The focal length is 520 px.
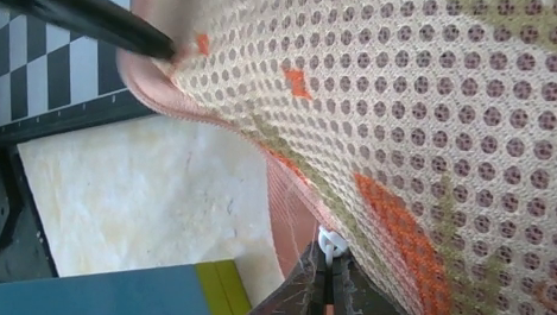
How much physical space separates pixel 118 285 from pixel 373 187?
0.449ft

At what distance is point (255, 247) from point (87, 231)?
0.166m

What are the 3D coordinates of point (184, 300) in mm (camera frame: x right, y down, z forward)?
(-36, 55, 203)

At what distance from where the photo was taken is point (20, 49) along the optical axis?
1.237 feet

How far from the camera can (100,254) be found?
12.83 inches

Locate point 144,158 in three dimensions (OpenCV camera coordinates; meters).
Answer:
(-0.071, 0.001, 0.289)

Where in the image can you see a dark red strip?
(291, 213)

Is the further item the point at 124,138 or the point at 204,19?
the point at 124,138

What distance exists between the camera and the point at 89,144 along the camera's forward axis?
1.119 feet

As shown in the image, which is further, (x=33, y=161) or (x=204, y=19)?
(x=33, y=161)

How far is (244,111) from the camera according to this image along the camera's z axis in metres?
0.109

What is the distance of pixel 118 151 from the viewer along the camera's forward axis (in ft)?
1.022

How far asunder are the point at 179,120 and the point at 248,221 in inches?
2.83

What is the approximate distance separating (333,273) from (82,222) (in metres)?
0.271

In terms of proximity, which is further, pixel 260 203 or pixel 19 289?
pixel 260 203

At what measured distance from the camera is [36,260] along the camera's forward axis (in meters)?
0.401

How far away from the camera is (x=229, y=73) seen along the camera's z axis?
4.16 inches

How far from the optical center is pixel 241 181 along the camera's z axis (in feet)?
0.739
